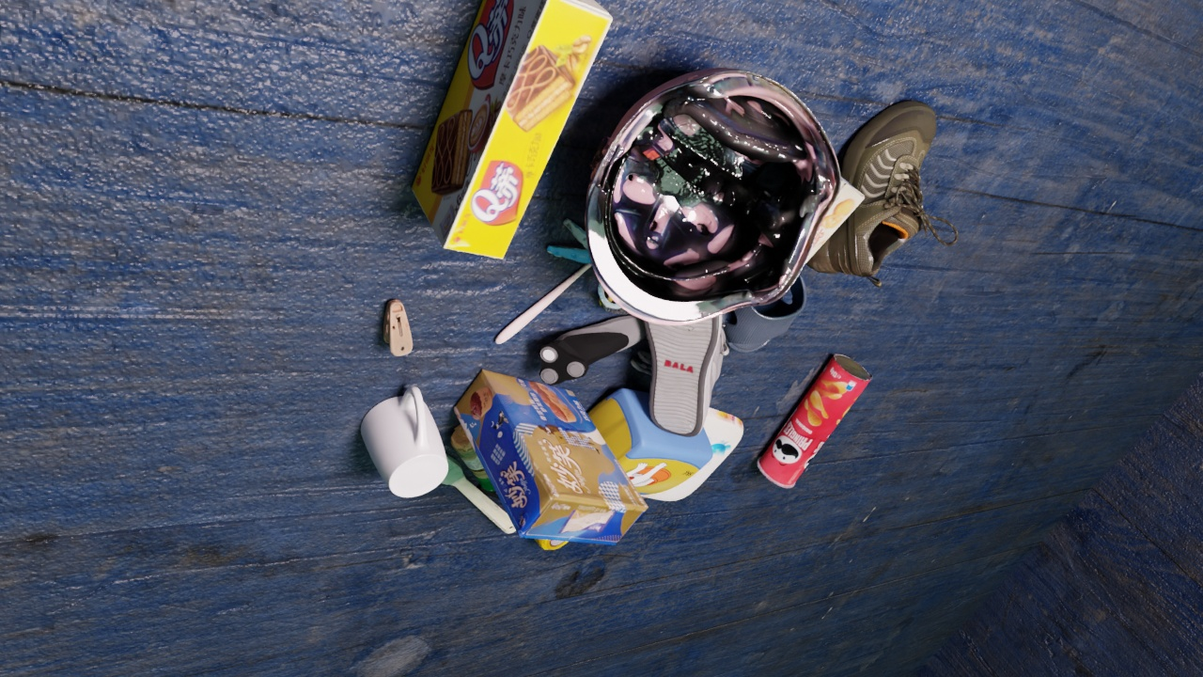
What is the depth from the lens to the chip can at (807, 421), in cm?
138.7
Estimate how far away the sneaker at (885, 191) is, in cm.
102.1
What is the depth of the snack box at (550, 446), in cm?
100.5
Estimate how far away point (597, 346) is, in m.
1.008
